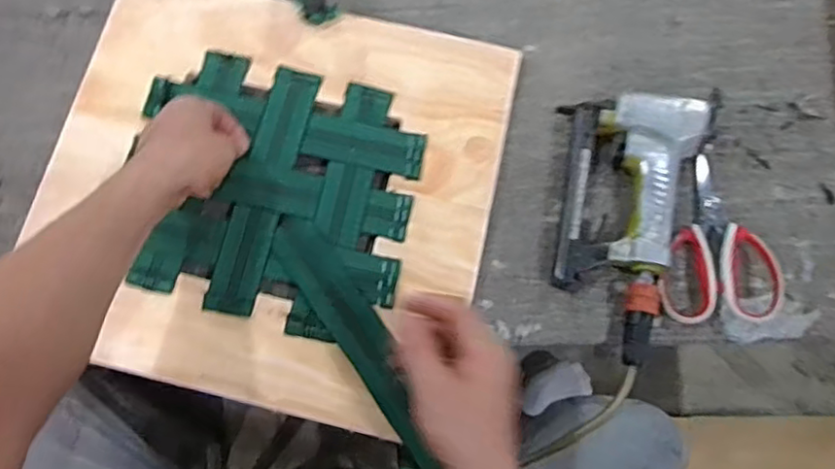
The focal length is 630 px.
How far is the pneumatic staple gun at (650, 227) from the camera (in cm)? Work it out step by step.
Opposite edges: (636, 93), (633, 367)
Physical size ≈ 25.5 cm
Size in pixels = √((636 - 633)² + (367 - 93)²) = 274 px
Distance = focal length × physical size / size in pixels = 630 × 25.5 / 274 = 58.6 cm
